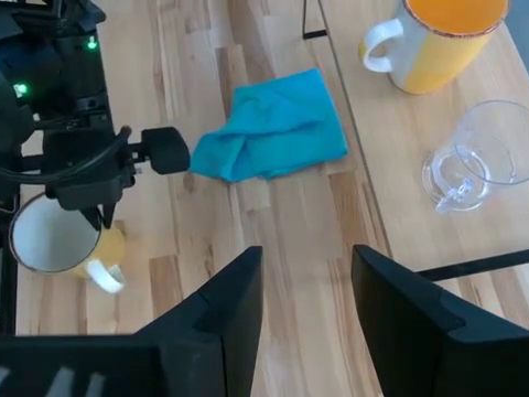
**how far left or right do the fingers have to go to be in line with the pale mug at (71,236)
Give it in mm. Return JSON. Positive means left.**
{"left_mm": 235}

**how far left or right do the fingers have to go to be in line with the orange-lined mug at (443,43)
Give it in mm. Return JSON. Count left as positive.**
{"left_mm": -127}

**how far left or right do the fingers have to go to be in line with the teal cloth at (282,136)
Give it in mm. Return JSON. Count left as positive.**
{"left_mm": 5}

